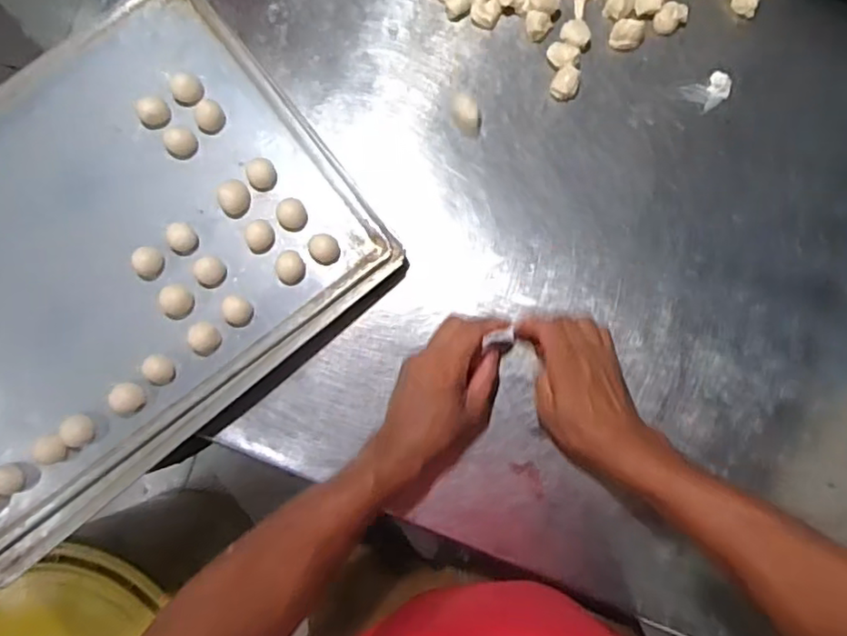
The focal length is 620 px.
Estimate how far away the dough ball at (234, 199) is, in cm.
54.6
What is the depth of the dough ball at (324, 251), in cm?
54.6
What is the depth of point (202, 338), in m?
0.529
